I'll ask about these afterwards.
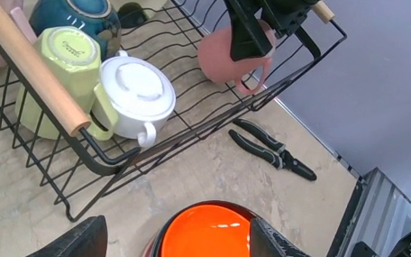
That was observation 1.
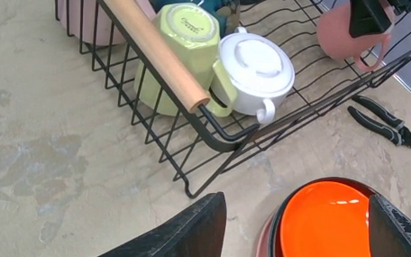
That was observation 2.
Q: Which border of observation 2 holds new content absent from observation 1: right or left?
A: left
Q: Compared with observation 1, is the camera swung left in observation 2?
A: yes
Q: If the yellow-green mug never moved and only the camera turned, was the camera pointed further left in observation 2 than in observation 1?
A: yes
